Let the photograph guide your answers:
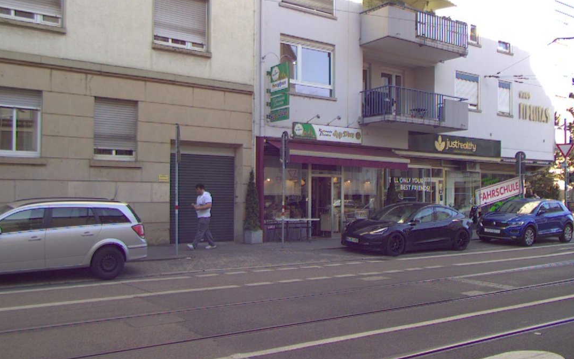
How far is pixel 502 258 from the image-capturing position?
1256 cm

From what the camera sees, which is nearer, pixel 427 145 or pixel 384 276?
pixel 384 276

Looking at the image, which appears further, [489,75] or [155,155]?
[489,75]

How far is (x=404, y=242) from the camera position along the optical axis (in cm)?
1514

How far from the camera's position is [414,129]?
20.9m

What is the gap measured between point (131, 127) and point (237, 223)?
14.0ft

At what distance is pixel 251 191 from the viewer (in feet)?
53.5

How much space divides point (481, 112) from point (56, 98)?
17.7m

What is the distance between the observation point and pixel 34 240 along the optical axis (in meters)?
9.43

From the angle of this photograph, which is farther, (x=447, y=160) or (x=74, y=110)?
(x=447, y=160)

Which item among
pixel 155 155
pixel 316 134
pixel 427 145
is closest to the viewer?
pixel 155 155

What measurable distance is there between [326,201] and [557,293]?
491 inches

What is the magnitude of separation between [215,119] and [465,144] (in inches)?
475

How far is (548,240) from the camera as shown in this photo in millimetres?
18226

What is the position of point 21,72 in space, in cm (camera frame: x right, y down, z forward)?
(-657, -254, 1288)

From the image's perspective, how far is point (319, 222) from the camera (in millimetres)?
19940

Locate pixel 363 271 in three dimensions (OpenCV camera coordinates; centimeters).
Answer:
(149, 174, 1037)

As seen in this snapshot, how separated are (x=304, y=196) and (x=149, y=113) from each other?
773 cm

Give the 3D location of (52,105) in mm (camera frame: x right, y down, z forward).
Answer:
(-5979, -1808, 13262)

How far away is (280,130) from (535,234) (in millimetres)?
11351

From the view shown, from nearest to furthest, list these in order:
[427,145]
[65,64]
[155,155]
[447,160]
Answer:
[65,64] < [155,155] < [427,145] < [447,160]

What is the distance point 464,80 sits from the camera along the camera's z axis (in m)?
22.9

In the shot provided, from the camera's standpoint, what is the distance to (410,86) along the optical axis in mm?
18757
